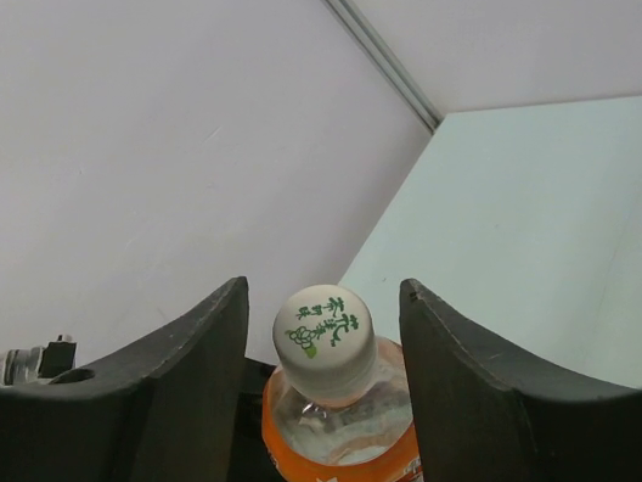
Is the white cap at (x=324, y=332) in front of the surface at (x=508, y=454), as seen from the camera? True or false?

False.

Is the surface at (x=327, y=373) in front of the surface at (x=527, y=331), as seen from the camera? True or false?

True.

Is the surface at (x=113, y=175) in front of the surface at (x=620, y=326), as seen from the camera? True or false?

False.

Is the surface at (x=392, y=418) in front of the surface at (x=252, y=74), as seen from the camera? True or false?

True.

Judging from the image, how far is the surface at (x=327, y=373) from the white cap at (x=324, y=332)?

11 millimetres.

